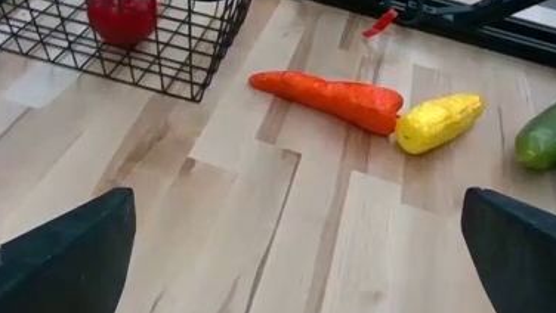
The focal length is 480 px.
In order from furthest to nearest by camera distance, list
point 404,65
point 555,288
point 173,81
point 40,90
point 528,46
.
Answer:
point 528,46 → point 404,65 → point 173,81 → point 40,90 → point 555,288

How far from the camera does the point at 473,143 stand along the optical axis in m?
0.464

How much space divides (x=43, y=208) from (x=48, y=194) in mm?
13

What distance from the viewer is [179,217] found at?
0.347 metres

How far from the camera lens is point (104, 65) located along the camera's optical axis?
0.450m

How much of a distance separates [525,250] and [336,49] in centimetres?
47.5

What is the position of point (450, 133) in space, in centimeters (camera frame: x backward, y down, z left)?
(-43.5, -2.1, -15.4)

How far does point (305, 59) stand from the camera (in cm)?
51.6

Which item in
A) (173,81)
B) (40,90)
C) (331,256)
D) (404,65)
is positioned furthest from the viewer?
(404,65)

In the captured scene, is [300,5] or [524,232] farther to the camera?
[300,5]

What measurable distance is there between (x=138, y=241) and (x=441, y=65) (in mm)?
401

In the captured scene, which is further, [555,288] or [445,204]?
[445,204]

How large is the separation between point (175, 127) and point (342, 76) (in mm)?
193

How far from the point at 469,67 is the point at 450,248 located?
0.912ft

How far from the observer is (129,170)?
36.7cm

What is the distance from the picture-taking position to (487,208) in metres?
0.100

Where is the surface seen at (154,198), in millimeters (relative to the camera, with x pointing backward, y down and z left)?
(-354, 31, 92)

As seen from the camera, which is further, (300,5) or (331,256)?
(300,5)

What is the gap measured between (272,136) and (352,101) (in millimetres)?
80

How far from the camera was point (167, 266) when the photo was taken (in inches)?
12.52

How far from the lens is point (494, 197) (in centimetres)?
10.1

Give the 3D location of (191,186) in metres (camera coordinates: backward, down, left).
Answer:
(-0.368, 0.023, 0.067)

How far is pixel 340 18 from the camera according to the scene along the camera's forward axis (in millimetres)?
594
